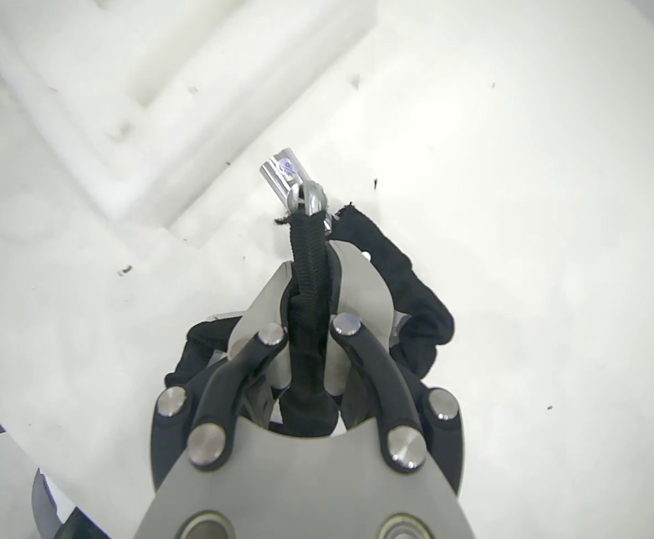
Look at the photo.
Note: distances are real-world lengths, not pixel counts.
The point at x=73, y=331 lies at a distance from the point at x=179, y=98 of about 0.197 metres.
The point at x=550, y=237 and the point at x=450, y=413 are 0.163 metres apart.
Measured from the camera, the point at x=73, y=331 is 0.198 metres away.
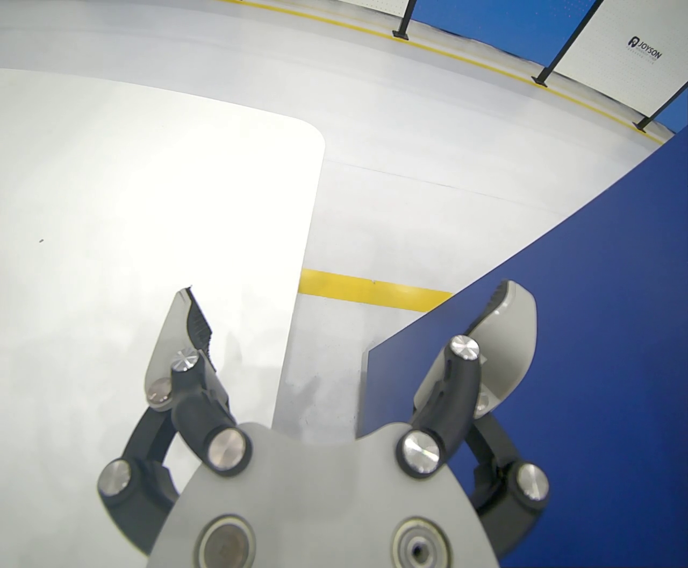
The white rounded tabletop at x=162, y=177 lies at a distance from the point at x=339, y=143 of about 1.134 metres.
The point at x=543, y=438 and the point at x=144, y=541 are 0.253 metres apart.
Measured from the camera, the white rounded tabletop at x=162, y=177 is 0.267 metres away.
